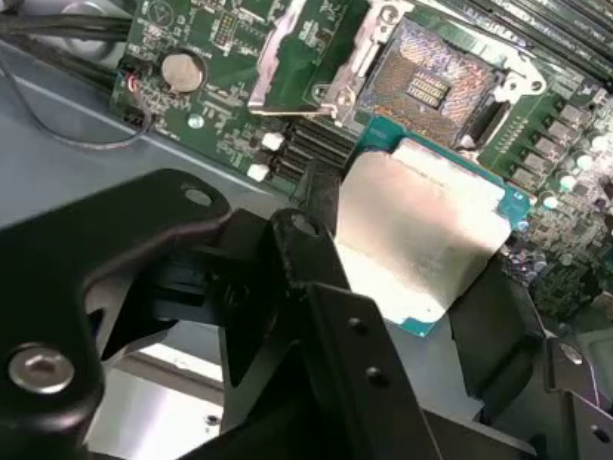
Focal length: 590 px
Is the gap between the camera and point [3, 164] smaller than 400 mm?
yep
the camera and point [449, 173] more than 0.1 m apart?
yep
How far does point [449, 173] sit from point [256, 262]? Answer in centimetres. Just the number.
5.6
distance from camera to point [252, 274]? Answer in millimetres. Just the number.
108
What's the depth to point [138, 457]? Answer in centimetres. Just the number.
37.9
